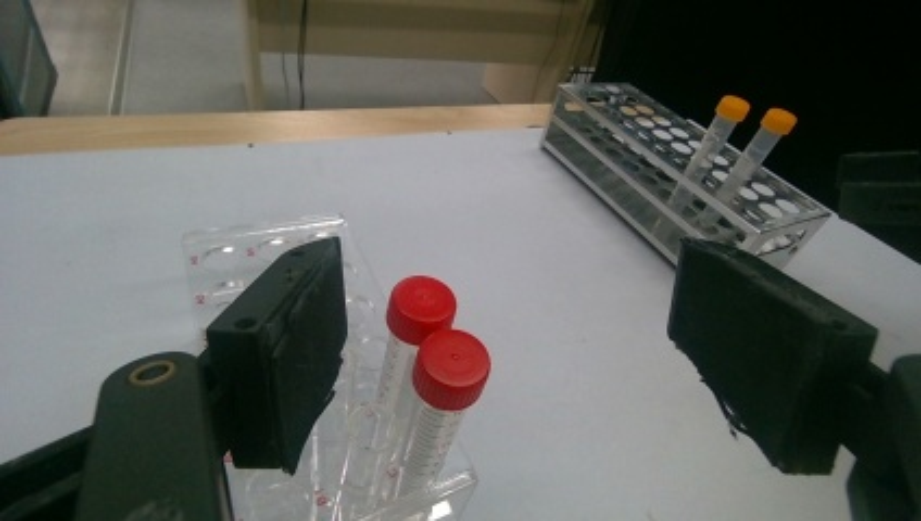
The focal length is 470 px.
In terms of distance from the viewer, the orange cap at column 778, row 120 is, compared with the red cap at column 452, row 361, farther.
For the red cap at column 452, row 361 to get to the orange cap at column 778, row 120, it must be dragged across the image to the right.
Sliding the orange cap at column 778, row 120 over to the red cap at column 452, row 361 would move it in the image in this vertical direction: down.
